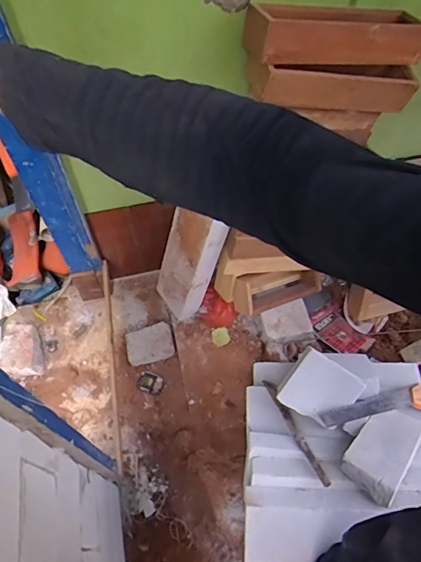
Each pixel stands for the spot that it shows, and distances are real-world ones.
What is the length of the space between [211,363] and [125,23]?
125.3 cm

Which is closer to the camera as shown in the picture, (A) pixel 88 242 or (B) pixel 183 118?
(B) pixel 183 118

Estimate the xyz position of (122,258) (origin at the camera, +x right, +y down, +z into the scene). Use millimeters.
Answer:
(-412, -108, 2013)

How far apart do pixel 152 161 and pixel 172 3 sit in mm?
991

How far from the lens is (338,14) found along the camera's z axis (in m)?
1.195

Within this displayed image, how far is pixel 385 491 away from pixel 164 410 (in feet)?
3.116

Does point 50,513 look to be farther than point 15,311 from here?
No

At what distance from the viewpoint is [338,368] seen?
4.491ft

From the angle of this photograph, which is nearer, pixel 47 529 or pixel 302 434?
pixel 47 529

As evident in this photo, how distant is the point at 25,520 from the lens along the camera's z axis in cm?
72.8

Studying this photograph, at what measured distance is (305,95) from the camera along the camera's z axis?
1.190 metres

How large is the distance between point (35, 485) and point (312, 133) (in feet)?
2.607

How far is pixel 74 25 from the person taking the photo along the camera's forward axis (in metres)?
1.038

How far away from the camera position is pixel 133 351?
1859 mm

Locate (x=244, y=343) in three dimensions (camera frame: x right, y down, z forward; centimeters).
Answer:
(14.7, 26.9, 186.3)

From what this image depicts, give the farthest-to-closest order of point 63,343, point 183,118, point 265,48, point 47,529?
1. point 63,343
2. point 265,48
3. point 47,529
4. point 183,118

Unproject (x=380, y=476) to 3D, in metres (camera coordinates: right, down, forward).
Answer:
(0.442, 0.509, 1.124)

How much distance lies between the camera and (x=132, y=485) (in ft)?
5.494

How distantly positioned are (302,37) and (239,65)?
199 mm

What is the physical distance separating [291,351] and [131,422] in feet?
2.440

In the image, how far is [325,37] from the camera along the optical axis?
3.623 feet

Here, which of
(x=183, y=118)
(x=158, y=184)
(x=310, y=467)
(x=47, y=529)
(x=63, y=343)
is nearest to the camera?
(x=183, y=118)

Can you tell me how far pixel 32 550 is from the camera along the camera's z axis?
29.12 inches
